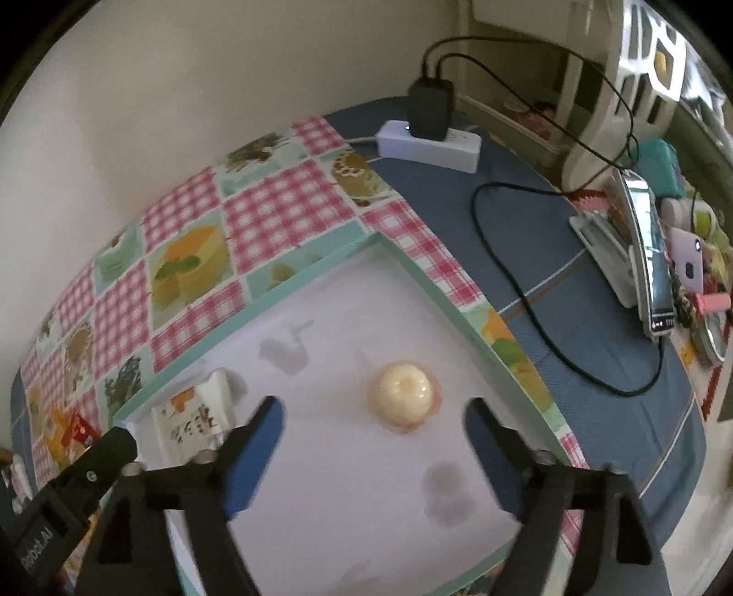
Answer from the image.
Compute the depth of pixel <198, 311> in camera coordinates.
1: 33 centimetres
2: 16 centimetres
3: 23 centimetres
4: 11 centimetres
3: 23 centimetres
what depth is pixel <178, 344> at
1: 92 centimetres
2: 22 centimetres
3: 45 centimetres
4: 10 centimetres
2: 22 centimetres
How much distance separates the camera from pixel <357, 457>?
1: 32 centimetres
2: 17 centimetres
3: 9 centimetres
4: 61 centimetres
2: 17 centimetres
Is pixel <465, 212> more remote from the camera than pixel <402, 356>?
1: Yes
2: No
1: Yes
